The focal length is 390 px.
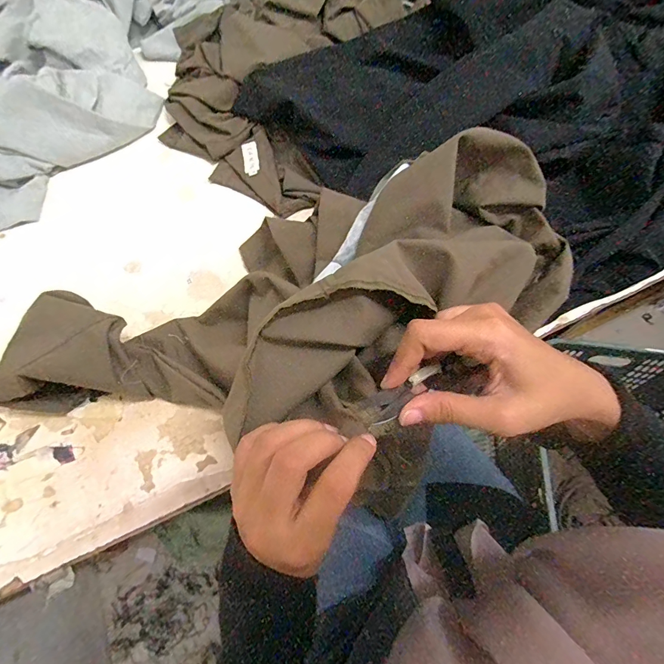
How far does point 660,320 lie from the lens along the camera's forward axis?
1251 millimetres

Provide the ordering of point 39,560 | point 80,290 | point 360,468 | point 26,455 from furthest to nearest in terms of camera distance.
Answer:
point 80,290, point 26,455, point 39,560, point 360,468

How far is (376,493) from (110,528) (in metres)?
0.309

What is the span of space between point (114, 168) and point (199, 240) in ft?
0.566

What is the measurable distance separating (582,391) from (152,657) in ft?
3.502

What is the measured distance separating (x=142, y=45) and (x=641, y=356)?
1.185 meters

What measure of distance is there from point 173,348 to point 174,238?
16.3 cm

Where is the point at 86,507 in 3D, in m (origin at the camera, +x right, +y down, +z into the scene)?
(-0.213, 0.152, 0.327)

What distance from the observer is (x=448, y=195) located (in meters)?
0.326

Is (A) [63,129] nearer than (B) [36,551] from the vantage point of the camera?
No

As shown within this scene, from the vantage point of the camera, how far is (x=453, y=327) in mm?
224

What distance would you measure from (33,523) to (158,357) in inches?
6.65

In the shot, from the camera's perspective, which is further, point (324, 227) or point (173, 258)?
point (173, 258)

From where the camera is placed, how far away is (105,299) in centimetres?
42.3

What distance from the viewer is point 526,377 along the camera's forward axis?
0.740 ft

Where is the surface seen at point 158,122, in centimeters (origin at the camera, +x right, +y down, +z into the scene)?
(-25.2, -30.4, 55.2)

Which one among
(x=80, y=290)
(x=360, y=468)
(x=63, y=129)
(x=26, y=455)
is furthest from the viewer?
(x=63, y=129)

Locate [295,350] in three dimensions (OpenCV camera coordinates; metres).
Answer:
(-0.025, 0.013, 0.267)

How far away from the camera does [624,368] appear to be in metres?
0.932

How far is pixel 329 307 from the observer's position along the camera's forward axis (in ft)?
0.874

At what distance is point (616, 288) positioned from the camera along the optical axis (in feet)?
1.519

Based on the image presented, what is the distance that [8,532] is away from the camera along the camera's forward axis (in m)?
0.314

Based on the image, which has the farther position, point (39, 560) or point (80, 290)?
point (80, 290)
